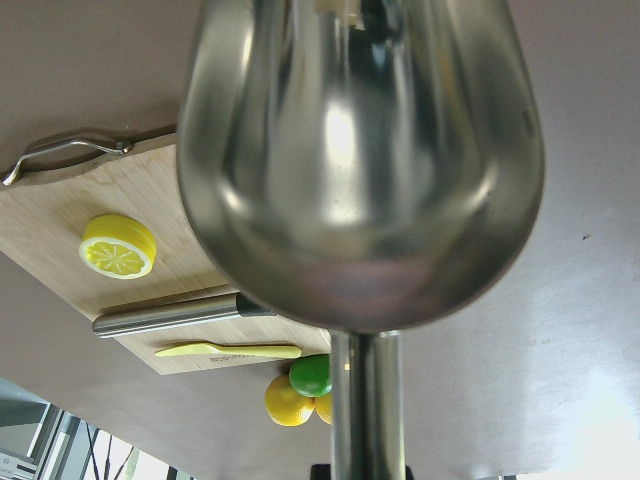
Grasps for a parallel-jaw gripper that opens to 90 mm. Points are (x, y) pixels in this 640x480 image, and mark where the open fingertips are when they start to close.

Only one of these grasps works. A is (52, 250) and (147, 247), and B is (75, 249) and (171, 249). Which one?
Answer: B

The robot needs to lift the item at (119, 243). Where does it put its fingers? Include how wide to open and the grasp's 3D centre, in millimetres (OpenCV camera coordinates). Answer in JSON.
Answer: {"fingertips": [[73, 227], [167, 258]], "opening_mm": 80, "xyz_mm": [-172, 4, 400]}

